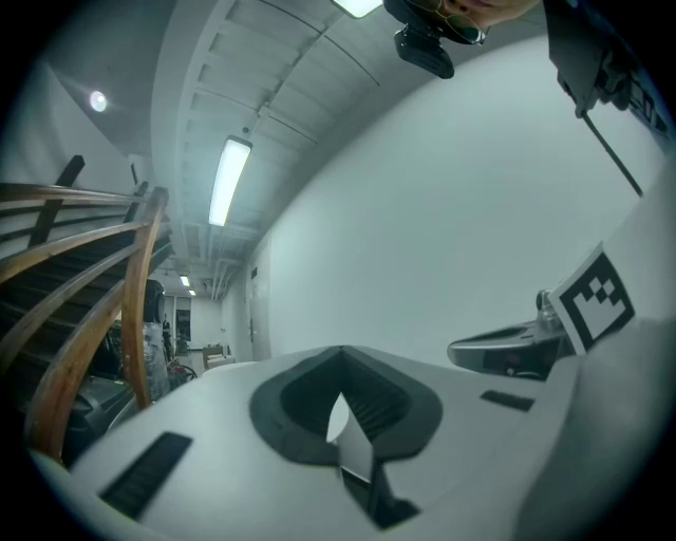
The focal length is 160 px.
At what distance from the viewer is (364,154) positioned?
0.705 m

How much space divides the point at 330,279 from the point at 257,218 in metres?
1.638

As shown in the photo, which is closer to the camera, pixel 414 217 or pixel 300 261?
pixel 414 217

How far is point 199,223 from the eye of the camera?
4.803 feet

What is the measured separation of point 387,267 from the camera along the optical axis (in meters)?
0.574

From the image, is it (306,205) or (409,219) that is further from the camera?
(306,205)

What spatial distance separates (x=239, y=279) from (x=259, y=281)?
4.227ft

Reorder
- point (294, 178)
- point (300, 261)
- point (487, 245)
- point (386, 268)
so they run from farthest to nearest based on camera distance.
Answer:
point (294, 178)
point (300, 261)
point (386, 268)
point (487, 245)

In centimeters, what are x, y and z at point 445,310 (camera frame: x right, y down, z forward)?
(31.1, 11.6, 41.2)

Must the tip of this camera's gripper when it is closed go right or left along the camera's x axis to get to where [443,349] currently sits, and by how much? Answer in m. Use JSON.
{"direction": "right", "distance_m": 0.300}

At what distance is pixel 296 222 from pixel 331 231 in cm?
44.0

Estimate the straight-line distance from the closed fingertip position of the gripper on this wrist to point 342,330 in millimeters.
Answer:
633

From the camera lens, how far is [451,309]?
1.310ft

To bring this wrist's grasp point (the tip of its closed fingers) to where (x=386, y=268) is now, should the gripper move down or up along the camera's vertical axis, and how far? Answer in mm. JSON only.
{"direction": "up", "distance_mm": 60}

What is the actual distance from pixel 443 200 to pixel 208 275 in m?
4.154

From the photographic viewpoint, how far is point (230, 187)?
40.72 inches

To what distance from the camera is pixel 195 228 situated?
1.792 metres

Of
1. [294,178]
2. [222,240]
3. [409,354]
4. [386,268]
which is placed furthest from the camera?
[222,240]

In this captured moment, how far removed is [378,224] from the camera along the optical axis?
0.618 meters

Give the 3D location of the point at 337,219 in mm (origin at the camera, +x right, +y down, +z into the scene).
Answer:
(-9, -268, 805)

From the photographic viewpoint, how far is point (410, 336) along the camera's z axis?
1.581ft

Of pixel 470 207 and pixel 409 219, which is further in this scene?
pixel 409 219

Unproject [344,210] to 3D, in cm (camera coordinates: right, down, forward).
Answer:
(2.8, -30.2, 77.2)

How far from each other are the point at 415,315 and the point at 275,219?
59.20 inches

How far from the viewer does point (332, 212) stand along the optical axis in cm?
84.2

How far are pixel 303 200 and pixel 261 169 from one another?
0.610 metres

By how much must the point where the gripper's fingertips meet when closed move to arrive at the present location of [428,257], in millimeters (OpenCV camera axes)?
(274, -96, 356)
